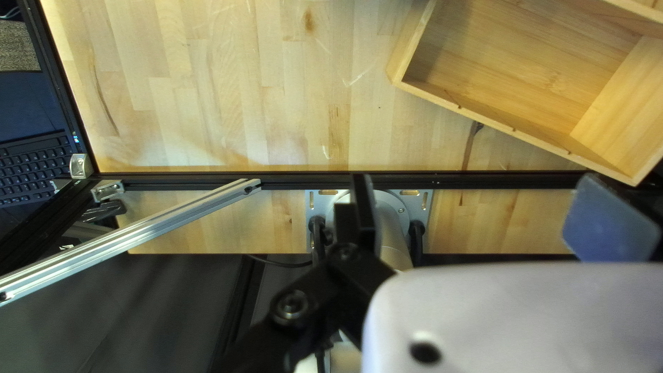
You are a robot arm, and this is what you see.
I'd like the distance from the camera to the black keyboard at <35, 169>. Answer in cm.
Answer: About 72.1 centimetres
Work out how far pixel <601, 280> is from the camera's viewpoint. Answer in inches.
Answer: About 3.3 inches
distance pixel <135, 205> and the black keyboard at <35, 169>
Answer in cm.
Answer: About 34.2 centimetres
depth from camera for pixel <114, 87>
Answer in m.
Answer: About 0.459 metres
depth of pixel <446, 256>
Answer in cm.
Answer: About 59.9 centimetres
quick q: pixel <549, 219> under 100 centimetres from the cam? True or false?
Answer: True
